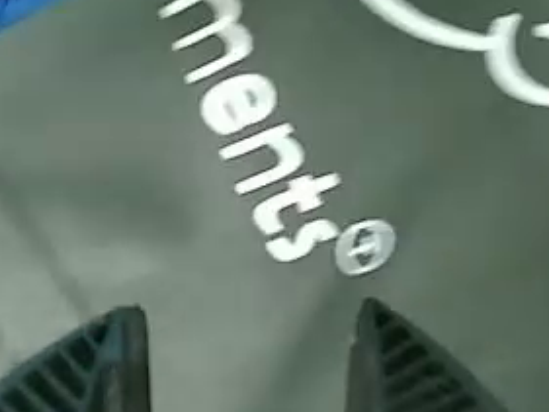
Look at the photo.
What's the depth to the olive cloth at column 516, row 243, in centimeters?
That's 19.3cm.
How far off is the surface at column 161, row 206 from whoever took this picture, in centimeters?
Looks like 18.7cm.
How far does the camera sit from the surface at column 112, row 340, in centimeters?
It's about 12.1cm away.
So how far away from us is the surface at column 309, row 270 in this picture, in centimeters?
The depth is 19.1cm.
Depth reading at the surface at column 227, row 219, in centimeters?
Estimated at 19.0cm.
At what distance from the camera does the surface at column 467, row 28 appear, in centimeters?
The depth is 18.6cm.
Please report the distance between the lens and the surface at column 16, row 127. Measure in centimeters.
Estimated at 18.4cm.
